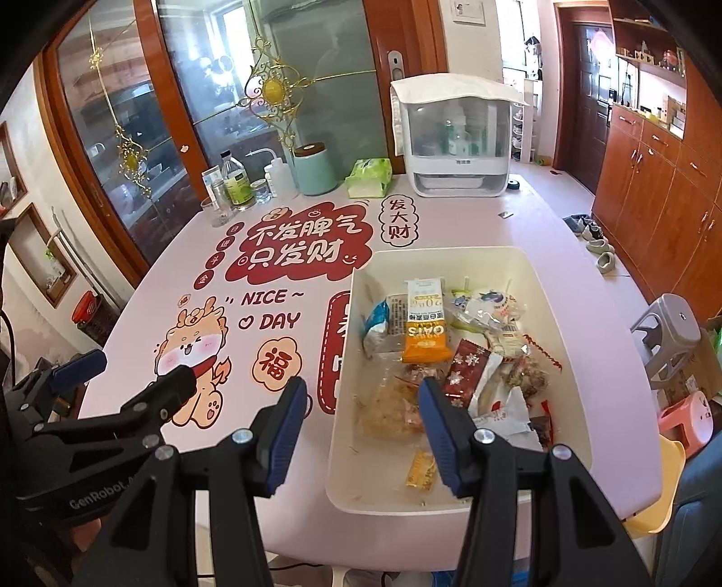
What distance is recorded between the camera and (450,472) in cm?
7.2

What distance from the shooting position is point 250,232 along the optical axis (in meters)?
0.66

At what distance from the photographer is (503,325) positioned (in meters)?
0.30

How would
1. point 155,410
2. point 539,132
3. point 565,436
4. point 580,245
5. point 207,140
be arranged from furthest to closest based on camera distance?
point 539,132
point 207,140
point 580,245
point 565,436
point 155,410

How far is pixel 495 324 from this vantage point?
0.30 meters

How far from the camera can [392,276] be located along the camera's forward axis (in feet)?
1.31

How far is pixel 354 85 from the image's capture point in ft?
1.85

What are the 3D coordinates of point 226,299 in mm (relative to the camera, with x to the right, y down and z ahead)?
(-268, -23, 498)

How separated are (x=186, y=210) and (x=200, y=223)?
1191 mm

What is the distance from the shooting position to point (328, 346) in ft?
1.29

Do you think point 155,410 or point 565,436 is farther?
point 565,436

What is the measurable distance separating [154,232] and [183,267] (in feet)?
3.75

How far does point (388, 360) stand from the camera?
323mm

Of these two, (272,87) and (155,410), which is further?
(272,87)

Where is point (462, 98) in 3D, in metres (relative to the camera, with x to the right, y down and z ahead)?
(0.212, -0.446, 0.424)

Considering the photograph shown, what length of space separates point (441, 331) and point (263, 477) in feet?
0.82

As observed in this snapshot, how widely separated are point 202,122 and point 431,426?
0.99 metres

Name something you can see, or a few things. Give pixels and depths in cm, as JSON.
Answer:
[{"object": "bin", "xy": [553, 391], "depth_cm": 24.7}, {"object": "bench", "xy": [451, 226], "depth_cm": 53.3}]
